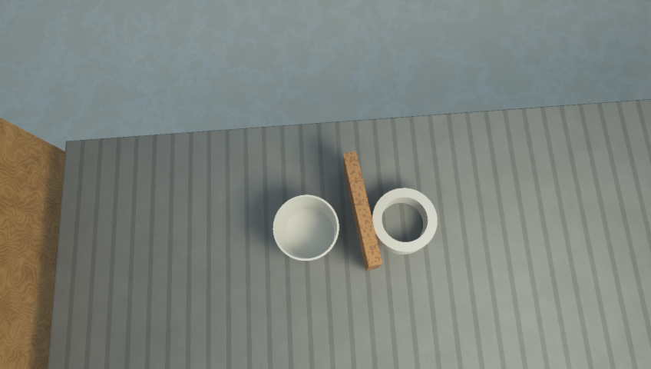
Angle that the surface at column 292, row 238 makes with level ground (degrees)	0
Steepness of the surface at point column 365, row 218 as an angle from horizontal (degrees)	0
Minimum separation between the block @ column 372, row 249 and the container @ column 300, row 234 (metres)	0.03
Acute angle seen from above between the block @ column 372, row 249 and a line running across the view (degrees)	78
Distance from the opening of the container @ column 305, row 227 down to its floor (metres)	0.07
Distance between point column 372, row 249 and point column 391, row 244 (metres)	0.07
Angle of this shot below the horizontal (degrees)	76
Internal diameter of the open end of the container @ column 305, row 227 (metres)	0.10
